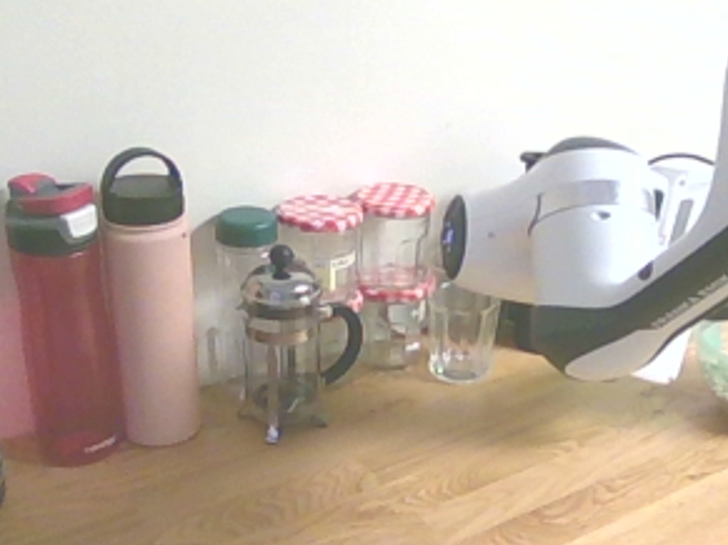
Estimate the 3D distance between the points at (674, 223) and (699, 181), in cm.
4.1
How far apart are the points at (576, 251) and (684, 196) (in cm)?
19.3
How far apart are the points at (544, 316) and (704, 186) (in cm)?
23.3
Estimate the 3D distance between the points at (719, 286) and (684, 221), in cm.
26.3
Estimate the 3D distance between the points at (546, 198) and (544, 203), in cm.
0.4
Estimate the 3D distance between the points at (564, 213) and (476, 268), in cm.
9.1
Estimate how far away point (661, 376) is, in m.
0.900
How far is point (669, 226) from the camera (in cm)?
83.6
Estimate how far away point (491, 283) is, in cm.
78.2
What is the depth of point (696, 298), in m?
0.619
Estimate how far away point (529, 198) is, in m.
0.737
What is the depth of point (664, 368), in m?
0.898
